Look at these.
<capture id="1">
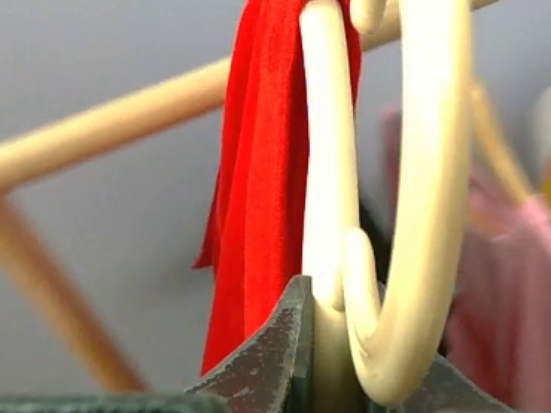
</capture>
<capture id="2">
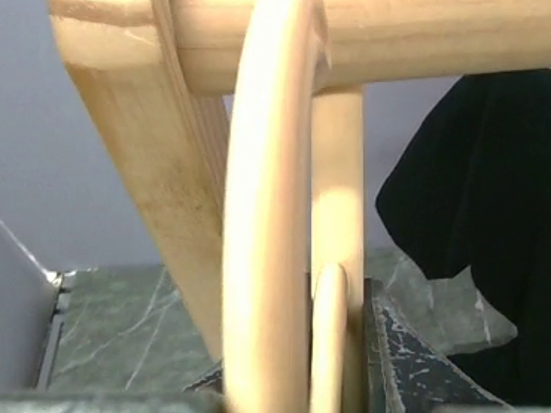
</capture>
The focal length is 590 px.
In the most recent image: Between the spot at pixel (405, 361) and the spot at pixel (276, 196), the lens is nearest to the spot at pixel (276, 196).
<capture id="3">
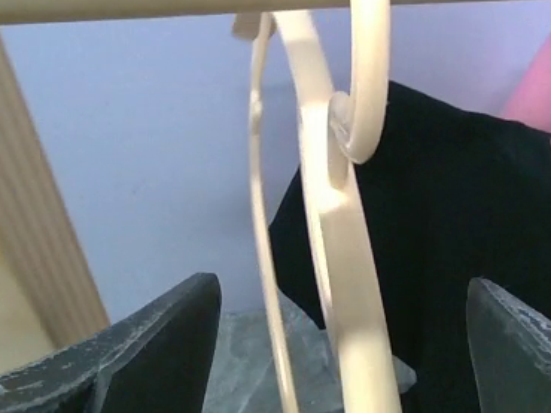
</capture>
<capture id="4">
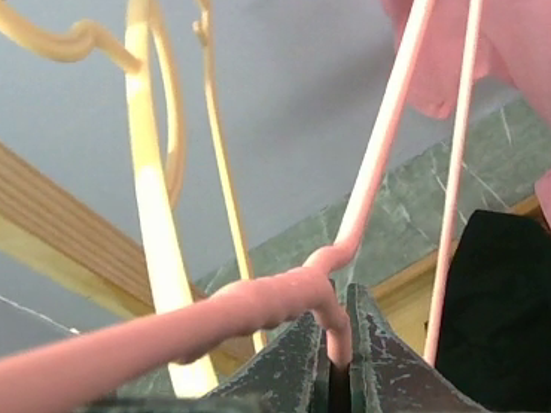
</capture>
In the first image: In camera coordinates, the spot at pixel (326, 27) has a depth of seventeen centimetres.
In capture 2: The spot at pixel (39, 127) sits fifty-eight centimetres from the camera.
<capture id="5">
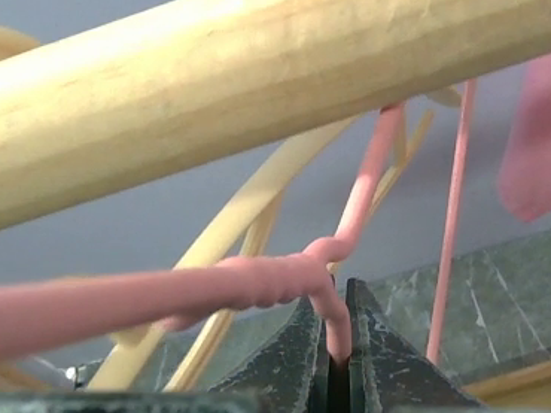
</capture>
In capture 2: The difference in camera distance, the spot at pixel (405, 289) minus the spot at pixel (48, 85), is sixteen centimetres.
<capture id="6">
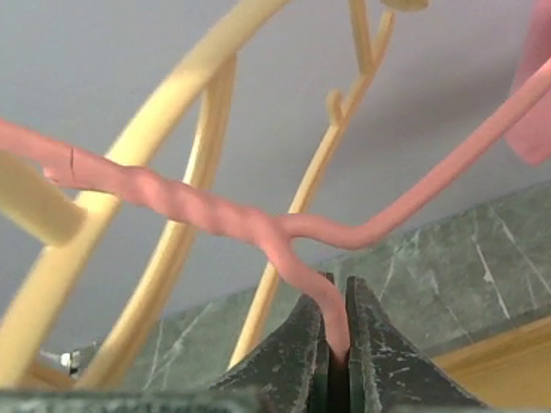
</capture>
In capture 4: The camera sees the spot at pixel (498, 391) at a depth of fifty-six centimetres.
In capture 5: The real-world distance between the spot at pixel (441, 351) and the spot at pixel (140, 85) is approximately sixty centimetres.
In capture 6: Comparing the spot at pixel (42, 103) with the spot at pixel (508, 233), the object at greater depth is the spot at pixel (508, 233).
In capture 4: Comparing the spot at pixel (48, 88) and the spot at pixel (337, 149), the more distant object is the spot at pixel (337, 149).
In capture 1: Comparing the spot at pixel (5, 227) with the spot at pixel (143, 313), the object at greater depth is the spot at pixel (143, 313).
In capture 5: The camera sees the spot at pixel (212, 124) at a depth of ten centimetres.
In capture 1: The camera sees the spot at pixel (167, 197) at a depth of seventy-five centimetres.
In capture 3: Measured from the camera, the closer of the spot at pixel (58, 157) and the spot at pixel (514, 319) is the spot at pixel (514, 319).
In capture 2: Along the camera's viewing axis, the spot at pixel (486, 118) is thirty-six centimetres out.
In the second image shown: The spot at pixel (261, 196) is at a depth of six centimetres.
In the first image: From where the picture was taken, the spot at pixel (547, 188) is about eighty-one centimetres away.
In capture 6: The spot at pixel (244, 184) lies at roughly fifty-eight centimetres from the camera.
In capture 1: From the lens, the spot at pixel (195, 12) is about sixty-eight centimetres away.
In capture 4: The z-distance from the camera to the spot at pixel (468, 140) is seventy-five centimetres.
